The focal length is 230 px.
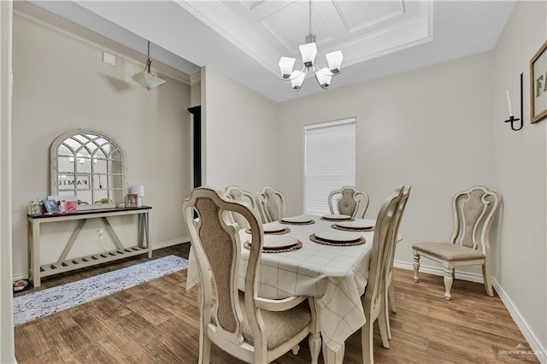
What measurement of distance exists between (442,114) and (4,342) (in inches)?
156

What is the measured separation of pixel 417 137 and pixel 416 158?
281 mm

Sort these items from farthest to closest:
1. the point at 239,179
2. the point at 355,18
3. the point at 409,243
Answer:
the point at 239,179 > the point at 409,243 > the point at 355,18

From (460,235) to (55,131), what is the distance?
515 cm

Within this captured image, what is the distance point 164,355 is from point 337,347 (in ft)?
3.89

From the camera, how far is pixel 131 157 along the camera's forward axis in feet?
12.1

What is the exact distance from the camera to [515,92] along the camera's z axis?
2.01 meters

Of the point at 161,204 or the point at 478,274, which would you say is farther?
the point at 161,204

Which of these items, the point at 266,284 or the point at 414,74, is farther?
the point at 414,74

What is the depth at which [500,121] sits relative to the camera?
2.40 m

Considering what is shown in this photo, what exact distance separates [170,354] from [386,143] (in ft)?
10.9

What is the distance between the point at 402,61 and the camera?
2.88 meters

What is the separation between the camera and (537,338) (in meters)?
1.52

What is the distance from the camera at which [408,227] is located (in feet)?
10.1

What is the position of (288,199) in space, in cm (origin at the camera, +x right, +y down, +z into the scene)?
(28, 32, 425)

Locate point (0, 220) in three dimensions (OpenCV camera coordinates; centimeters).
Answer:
(-98, 14, 83)

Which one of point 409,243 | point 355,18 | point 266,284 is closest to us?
point 266,284

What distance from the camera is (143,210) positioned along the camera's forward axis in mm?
3502

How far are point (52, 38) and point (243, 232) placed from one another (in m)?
3.55

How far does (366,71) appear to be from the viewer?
10.3 ft

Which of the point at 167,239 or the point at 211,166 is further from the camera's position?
the point at 167,239

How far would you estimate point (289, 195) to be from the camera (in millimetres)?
4238

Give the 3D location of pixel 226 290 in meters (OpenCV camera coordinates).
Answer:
(-0.21, 0.49, 1.02)
